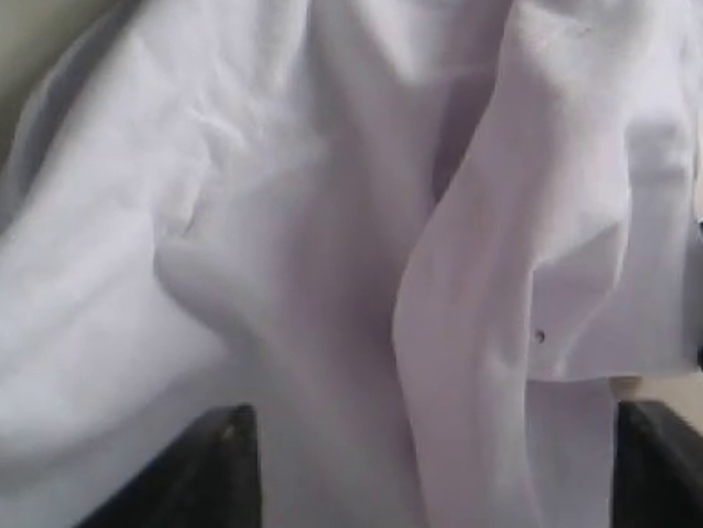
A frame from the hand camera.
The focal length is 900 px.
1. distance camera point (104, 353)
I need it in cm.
22.8 cm.
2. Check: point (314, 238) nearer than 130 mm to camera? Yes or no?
No.
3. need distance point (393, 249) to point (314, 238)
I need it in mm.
24 mm.
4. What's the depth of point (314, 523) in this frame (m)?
0.242 m.
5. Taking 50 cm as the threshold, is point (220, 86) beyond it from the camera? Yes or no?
No.
